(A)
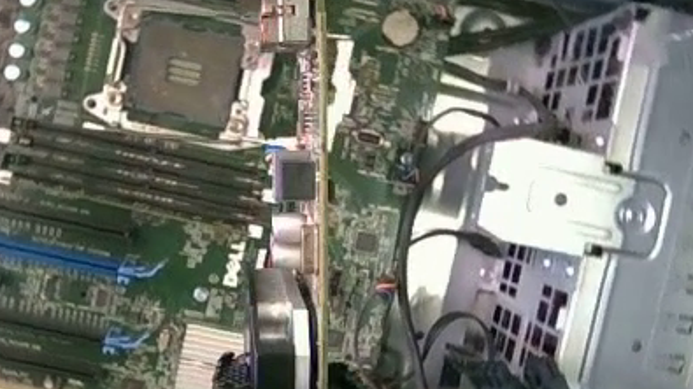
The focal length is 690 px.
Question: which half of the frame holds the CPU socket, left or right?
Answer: Left.

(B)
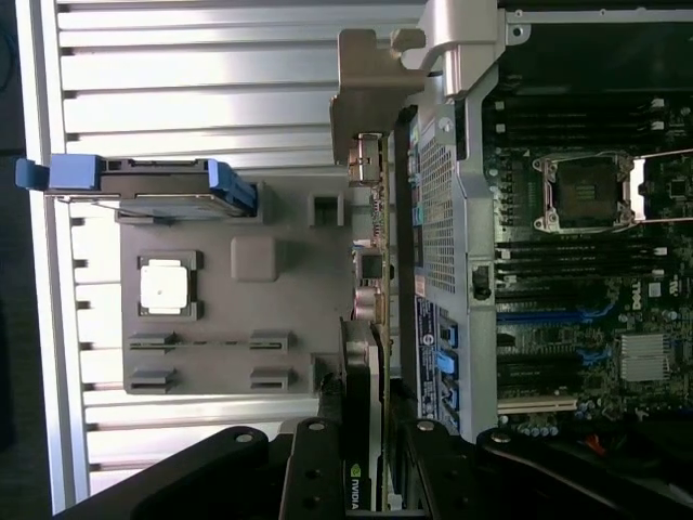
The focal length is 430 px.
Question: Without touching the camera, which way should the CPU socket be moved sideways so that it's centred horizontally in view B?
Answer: Left.

